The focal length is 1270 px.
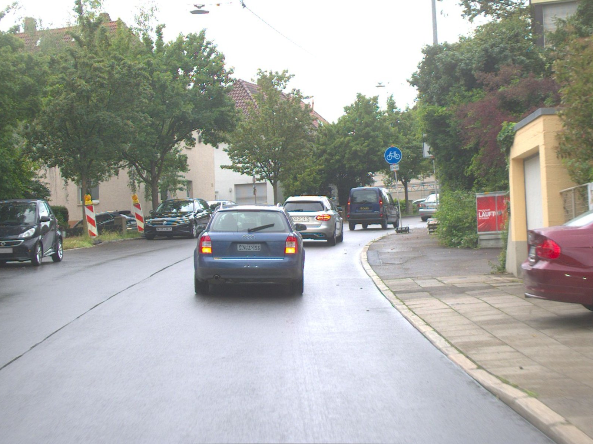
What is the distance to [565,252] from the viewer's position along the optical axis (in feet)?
44.4

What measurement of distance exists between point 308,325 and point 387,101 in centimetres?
6442

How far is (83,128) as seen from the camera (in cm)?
4357

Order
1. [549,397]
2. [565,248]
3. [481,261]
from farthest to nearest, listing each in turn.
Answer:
[481,261] → [565,248] → [549,397]

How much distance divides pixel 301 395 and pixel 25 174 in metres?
38.3

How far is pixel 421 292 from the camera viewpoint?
19.7 m

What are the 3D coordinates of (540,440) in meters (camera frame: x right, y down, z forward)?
(1.56, 1.38, 8.12)

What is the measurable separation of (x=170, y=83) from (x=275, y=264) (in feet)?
103

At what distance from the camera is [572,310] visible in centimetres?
1371

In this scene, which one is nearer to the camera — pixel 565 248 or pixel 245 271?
pixel 565 248

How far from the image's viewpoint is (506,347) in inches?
496

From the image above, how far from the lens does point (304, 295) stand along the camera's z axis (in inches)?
762

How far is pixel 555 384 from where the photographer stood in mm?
9890

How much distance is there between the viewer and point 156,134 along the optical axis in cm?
4950

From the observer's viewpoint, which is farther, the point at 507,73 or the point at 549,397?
the point at 507,73

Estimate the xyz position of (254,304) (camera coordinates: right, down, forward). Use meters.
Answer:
(-0.59, 1.16, 17.96)

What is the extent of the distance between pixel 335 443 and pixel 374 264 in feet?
61.6

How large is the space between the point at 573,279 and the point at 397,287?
725 cm

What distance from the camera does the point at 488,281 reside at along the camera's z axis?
20752mm

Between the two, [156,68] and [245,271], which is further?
[156,68]

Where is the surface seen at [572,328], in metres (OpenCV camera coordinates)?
(2.96, 1.14, 13.67)

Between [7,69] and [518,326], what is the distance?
58.9 ft

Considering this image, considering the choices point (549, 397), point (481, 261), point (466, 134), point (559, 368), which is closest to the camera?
point (549, 397)
